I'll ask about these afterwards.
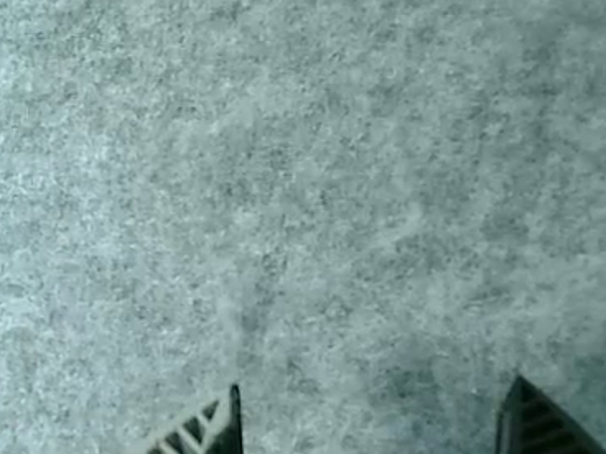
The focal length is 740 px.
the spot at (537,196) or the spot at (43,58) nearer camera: spot at (537,196)
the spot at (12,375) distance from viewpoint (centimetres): 19.0
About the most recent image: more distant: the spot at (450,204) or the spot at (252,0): spot at (252,0)
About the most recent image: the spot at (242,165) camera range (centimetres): 17.5
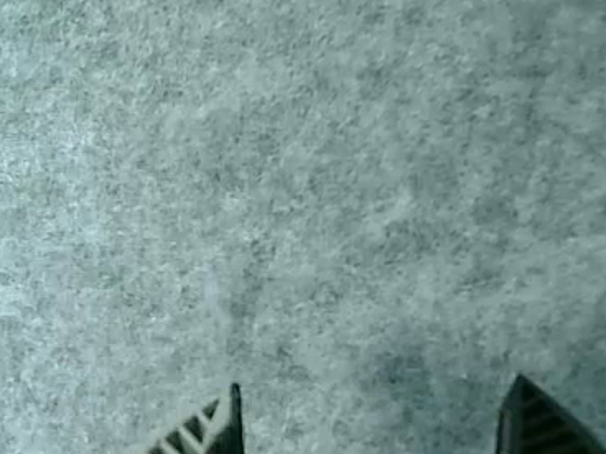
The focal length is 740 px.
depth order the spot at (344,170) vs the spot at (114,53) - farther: spot at (114,53)
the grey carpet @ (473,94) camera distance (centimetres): 15.2
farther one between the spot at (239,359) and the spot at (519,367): spot at (239,359)
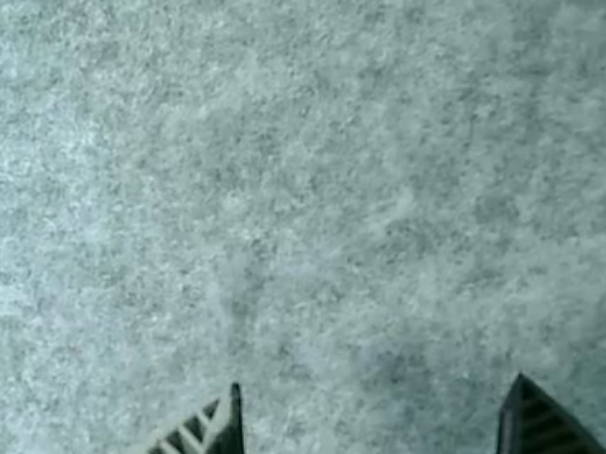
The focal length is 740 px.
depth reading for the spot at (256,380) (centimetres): 15.8
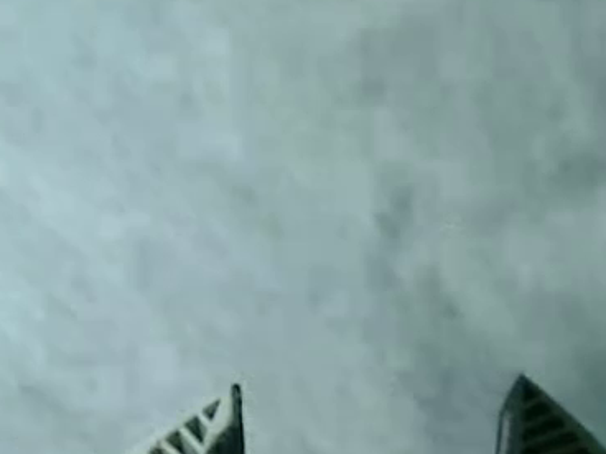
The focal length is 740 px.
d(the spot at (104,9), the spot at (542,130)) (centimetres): 12.2
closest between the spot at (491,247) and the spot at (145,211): spot at (491,247)
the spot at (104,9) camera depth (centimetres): 20.4
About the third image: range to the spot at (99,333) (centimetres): 17.8
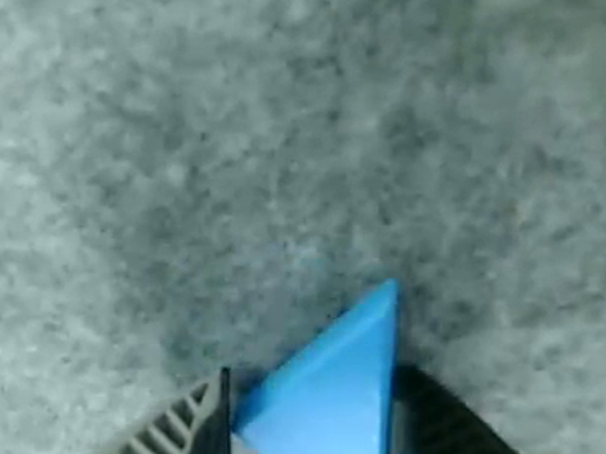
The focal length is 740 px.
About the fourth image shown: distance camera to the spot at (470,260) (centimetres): 14.5
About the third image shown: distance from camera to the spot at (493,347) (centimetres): 13.9
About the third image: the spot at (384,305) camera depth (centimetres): 15.0
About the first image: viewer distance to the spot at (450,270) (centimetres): 14.9
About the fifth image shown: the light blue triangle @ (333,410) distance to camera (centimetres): 10.6
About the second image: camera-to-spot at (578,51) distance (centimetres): 14.5
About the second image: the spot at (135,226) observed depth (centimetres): 17.9
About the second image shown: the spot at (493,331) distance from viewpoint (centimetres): 14.0
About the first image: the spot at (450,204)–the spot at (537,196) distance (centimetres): 1.7
